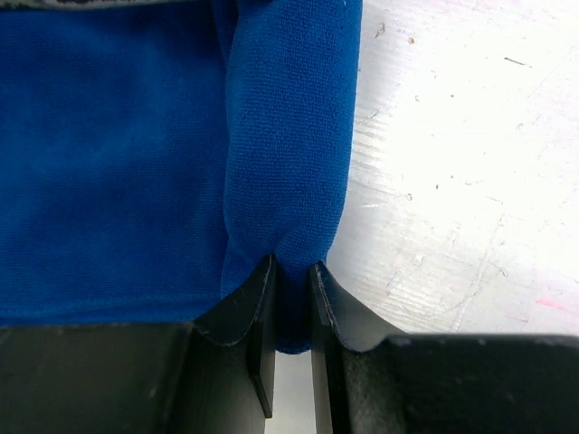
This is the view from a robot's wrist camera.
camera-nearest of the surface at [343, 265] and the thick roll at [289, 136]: The thick roll at [289, 136]
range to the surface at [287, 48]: 13.3 cm
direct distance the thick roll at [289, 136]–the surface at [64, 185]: 11.3 cm
